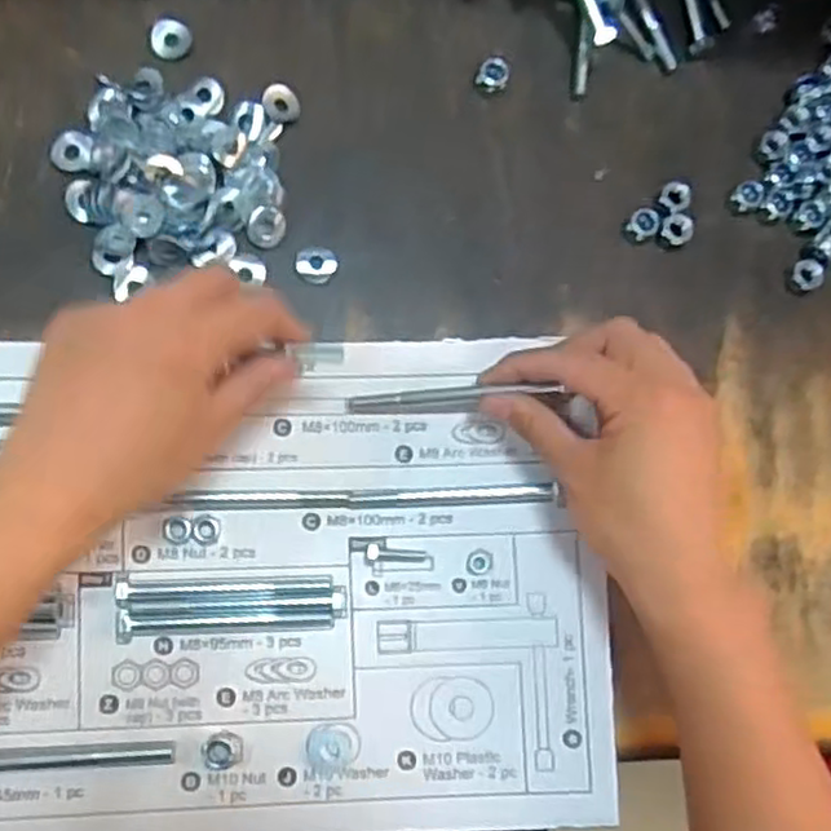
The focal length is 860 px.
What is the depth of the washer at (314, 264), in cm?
43.4
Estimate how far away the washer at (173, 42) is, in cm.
43.7
